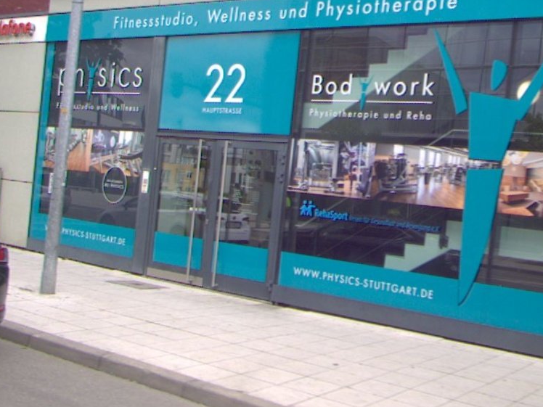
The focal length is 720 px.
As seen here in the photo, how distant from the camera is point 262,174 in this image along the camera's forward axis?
1390cm

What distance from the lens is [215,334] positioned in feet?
25.2

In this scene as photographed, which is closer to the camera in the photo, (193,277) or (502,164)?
(502,164)

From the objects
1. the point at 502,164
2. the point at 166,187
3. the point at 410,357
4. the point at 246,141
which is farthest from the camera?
the point at 166,187

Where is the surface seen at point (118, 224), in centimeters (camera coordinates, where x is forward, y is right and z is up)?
(1214, -245, -35)

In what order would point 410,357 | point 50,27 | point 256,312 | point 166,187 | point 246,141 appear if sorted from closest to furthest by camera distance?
point 410,357 < point 256,312 < point 246,141 < point 166,187 < point 50,27

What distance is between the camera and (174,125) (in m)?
11.5

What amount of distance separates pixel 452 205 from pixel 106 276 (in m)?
5.79

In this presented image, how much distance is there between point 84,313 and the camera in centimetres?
830

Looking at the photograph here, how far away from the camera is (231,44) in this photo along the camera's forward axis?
35.6 ft

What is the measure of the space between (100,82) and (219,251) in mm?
3925

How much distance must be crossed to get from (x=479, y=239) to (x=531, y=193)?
0.79m

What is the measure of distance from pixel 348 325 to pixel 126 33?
6.25 metres

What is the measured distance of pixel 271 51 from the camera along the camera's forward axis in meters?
10.3

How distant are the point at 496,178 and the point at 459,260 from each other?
1.82 m

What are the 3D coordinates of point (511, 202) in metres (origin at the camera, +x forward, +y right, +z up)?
(7.92, 2.74, 0.01)

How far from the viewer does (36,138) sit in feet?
44.9

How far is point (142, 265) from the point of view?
1171 cm

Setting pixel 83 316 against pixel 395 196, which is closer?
pixel 83 316

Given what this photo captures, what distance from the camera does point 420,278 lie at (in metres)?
8.62

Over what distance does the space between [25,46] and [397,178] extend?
8.30 metres

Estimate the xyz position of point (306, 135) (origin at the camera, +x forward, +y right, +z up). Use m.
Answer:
(11.12, 0.56, 1.01)
